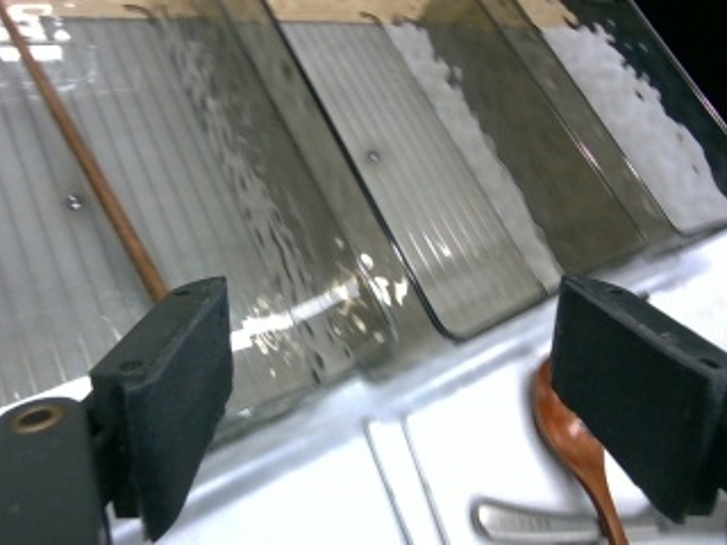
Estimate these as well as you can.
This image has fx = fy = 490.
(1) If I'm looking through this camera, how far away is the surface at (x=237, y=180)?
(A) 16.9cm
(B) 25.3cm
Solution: B
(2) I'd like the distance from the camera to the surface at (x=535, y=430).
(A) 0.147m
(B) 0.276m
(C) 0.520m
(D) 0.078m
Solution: B
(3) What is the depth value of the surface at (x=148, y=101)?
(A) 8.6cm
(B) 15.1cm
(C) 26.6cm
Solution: C
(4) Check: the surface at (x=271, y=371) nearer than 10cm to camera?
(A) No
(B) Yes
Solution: A
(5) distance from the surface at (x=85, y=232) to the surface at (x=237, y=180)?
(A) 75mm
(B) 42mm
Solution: A
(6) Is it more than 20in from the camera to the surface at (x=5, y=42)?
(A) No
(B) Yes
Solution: A
